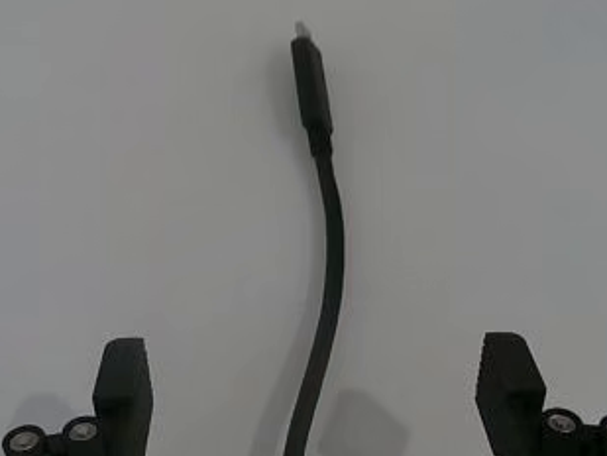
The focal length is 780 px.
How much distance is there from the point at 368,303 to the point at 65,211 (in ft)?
0.30

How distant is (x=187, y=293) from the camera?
0.710 feet

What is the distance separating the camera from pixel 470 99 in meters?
0.25

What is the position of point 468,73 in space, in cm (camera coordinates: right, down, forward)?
(5.3, -4.9, 25.3)

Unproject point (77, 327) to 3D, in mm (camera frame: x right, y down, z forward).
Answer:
(-62, 27, 211)

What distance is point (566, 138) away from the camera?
0.797 ft

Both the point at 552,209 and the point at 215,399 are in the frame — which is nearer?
the point at 215,399

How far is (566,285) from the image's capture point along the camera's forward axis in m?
0.22

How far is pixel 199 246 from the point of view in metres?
0.22

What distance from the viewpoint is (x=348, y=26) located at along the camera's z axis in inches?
10.29

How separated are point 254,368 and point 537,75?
13.2cm

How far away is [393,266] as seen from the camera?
0.22m

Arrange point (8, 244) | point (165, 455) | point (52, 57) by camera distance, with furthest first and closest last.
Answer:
point (52, 57)
point (8, 244)
point (165, 455)

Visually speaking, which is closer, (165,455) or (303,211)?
(165,455)

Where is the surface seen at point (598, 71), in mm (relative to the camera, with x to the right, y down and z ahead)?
(95, -50, 255)

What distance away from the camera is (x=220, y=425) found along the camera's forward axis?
0.655 ft

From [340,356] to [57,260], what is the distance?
8.5 cm

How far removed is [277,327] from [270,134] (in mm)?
63

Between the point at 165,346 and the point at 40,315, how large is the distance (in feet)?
0.12

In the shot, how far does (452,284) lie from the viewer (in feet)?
0.72

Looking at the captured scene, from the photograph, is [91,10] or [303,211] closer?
[303,211]

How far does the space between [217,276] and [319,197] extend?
39 millimetres

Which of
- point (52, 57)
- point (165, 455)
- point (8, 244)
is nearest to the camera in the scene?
point (165, 455)
